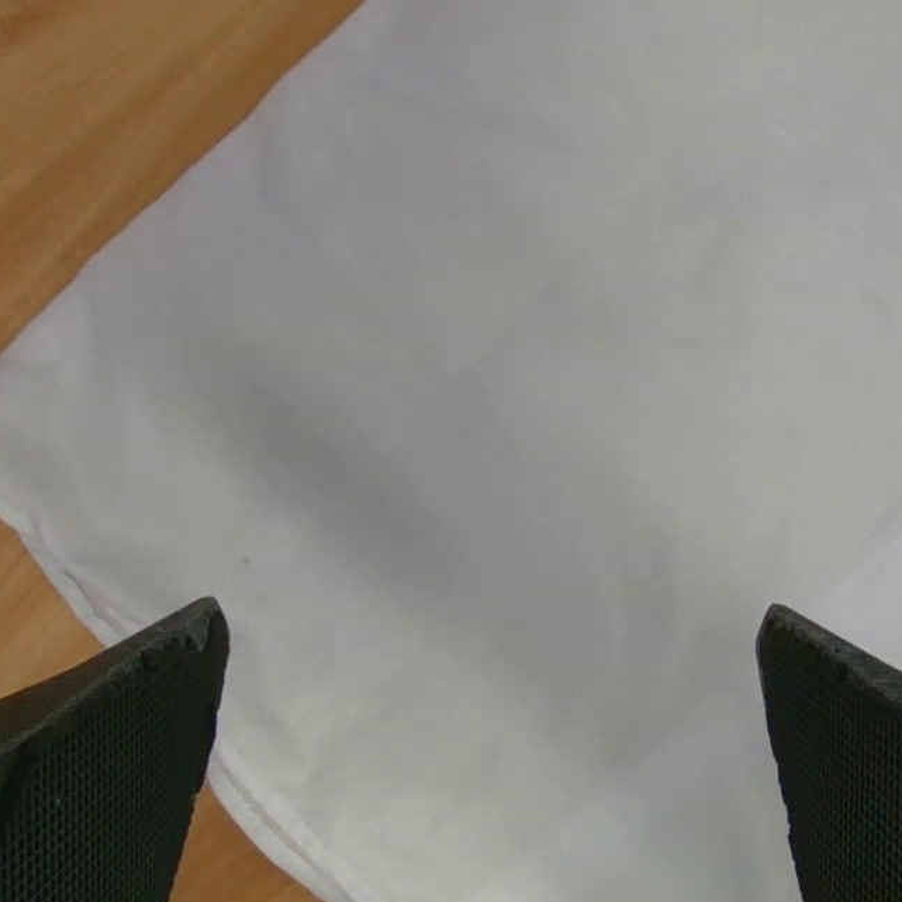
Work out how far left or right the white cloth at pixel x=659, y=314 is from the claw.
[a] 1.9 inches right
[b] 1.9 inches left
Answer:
a
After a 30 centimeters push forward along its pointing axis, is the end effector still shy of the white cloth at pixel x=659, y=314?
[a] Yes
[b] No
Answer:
b
